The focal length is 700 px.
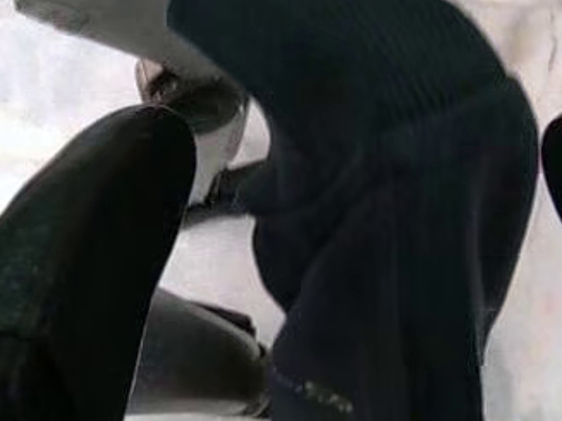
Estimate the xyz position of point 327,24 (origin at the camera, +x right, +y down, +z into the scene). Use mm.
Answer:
(5, -21, 77)

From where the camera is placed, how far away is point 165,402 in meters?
0.430

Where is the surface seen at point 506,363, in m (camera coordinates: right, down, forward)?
(0.274, 0.186, 0.833)

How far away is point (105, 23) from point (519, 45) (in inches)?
26.79

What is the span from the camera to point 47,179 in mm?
78

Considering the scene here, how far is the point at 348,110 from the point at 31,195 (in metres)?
0.036

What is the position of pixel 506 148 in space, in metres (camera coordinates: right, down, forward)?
(0.027, -0.007, 0.083)

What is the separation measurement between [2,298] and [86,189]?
0.049 ft

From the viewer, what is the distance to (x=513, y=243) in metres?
0.101

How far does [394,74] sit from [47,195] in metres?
0.039

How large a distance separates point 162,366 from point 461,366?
1.168 ft

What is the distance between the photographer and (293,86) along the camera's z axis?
3.24 inches

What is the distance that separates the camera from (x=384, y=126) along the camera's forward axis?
0.077 meters

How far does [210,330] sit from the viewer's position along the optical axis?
1.522 ft

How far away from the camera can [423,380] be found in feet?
0.244

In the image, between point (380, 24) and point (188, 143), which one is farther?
point (188, 143)

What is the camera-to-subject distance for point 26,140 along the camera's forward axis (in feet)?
3.321

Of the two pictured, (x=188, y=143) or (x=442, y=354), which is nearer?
(x=442, y=354)

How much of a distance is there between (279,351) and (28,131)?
3.252 feet

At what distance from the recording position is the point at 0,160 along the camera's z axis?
1006 millimetres
